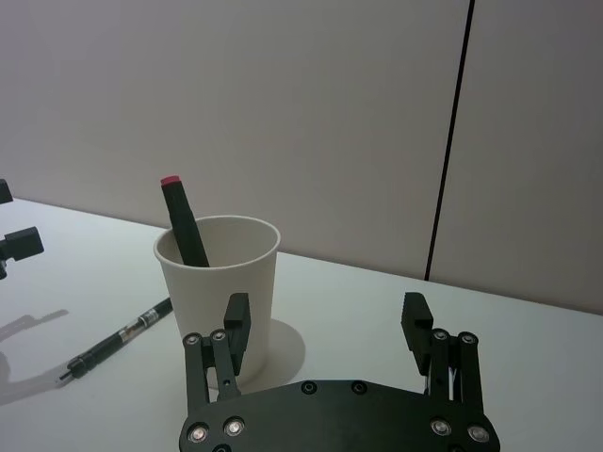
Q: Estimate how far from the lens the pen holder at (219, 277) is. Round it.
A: About 0.23m.
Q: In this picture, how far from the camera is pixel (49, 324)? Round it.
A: Depth: 0.35m.
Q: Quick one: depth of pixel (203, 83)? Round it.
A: I'd estimate 0.44m.
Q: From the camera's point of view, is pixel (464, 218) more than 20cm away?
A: yes
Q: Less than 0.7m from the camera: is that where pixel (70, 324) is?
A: yes
